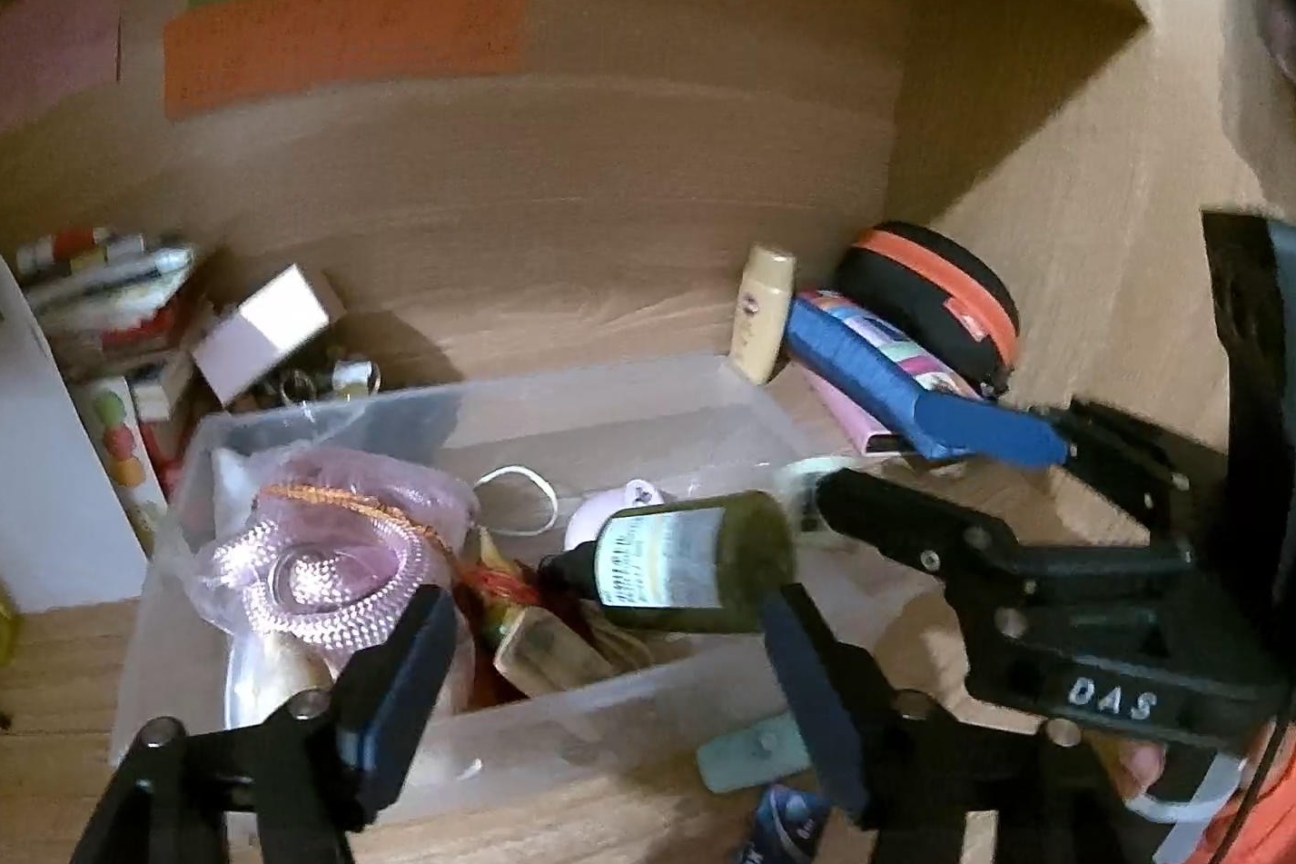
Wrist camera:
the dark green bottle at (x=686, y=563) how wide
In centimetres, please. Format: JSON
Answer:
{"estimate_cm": 3.7}
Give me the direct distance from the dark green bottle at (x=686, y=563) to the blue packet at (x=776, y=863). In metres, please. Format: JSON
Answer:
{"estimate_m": 0.112}
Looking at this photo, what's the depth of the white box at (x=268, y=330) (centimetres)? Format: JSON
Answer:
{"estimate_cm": 22.3}
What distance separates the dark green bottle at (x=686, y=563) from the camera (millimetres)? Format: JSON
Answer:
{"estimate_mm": 148}
